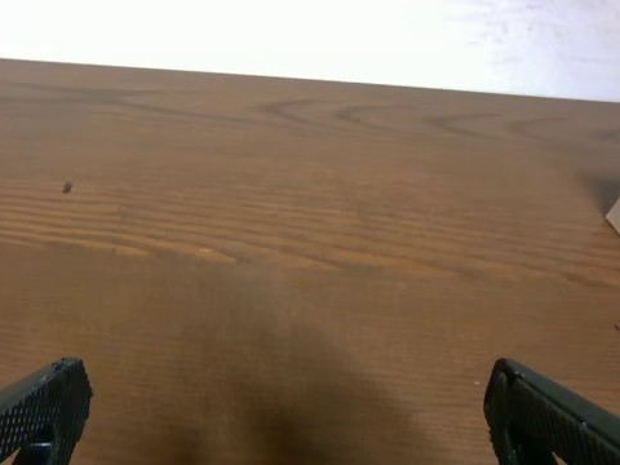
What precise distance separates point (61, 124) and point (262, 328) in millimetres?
327

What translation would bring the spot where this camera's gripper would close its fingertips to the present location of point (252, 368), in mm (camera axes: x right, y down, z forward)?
(-25, 43, 140)

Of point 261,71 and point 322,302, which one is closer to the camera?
point 322,302

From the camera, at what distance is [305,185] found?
0.375m

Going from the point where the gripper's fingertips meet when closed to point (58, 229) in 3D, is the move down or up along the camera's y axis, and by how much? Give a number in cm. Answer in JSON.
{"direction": "up", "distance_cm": 3.6}

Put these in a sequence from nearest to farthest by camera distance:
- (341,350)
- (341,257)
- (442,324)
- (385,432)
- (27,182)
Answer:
(385,432)
(341,350)
(442,324)
(341,257)
(27,182)

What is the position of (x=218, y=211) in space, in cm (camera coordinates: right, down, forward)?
(-7.4, -1.7, 33.5)

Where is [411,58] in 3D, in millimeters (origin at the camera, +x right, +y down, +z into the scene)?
(126, -218, 535)

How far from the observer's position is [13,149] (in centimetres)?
37.4

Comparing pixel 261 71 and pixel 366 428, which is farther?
pixel 261 71

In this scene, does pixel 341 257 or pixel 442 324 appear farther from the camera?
pixel 341 257

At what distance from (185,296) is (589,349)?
0.843 feet

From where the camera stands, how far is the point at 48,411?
79 mm

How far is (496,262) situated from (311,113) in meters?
0.264

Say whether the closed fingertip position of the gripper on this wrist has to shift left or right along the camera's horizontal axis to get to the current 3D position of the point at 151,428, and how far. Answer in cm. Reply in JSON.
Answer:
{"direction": "left", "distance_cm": 7.2}

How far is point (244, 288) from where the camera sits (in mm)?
278

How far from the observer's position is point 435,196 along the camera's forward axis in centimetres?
38.1

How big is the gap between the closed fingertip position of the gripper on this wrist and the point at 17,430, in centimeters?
5.1

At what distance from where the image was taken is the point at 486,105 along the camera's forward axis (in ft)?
1.785

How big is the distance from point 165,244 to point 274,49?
1.081 feet

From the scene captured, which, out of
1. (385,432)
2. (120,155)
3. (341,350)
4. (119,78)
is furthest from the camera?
(119,78)

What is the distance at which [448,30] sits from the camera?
1.683 feet

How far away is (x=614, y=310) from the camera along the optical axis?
0.980ft

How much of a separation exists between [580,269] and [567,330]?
6.9cm

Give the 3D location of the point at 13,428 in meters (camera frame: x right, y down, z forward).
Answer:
(-0.052, 0.034, 0.070)

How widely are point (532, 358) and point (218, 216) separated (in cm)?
23.6

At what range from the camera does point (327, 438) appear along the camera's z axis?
211mm
